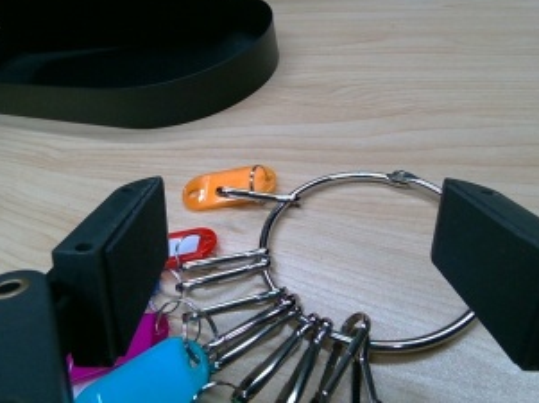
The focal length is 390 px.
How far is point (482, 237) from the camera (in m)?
0.079
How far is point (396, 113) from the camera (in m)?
0.221
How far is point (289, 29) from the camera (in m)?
0.332
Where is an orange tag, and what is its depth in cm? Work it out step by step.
Position in the image: (253, 178)
Endpoints: (184, 195), (274, 180)
Size in the image = √((274 - 184)² + (195 - 180)²) = 91 px
Physical size ≈ 4.6 cm
Distance from the camera = focal length · physical size / size in the image = 390 · 4.6 / 91 = 19.7 cm
